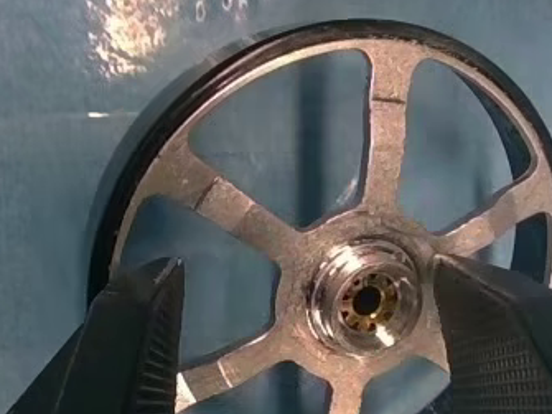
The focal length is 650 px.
Looking at this photo, would you say the spot at pixel [323, 40] is nearer to the camera than the spot at pixel [429, 182]?
Yes.

Please report the distance between the lens and the spoked rotor at [366, 149]. Reply in plain English.
In this image, the depth of the spoked rotor at [366, 149] is roughly 0.109 metres.

Camera-wise, the spot at pixel [421, 195] or the spot at pixel [122, 164], which is closer? Reply in plain English.
Depth-wise, of the spot at pixel [421, 195] and the spot at pixel [122, 164], the nearer is the spot at pixel [122, 164].

Is the spot at pixel [241, 23] more than 0.067 metres from where the picture was taken?
Yes.

If I'm looking through this camera, how far away is the spot at pixel [53, 299]? Reply in plain English.
The z-distance from the camera to the spot at pixel [53, 299] is 0.119 metres.

Find the depth of the spot at pixel [299, 93]. Reply in plain English.
The distance between the lens and the spot at pixel [299, 93] is 0.123 metres.

Estimate the real-world distance between the spoked rotor at [366, 149] and the spot at pixel [122, 164]. Reply in plain English.
A string stretched from the spoked rotor at [366, 149] to the spot at pixel [122, 164] would measure 0.044 metres.

